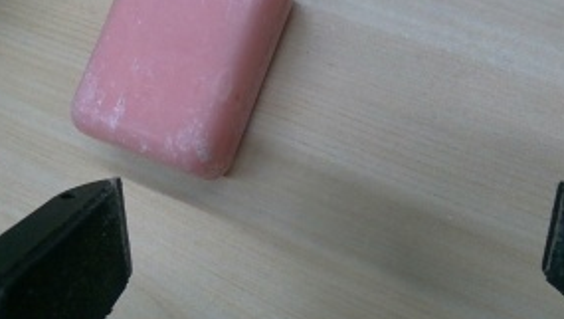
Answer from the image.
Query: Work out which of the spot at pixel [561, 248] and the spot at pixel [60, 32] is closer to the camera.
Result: The spot at pixel [561, 248].
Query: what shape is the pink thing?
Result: a rectangular block with rounded corners
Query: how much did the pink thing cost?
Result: i can't tell what it cost from a photo.
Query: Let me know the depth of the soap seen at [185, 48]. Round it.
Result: 14 cm.
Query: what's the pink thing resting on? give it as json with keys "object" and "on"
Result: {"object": "pink thing", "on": "light wood-grain surface"}
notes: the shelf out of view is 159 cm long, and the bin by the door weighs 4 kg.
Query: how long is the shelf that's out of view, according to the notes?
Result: the notes say the shelf is 159 cm long.
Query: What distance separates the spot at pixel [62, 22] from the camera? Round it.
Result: 18 cm.
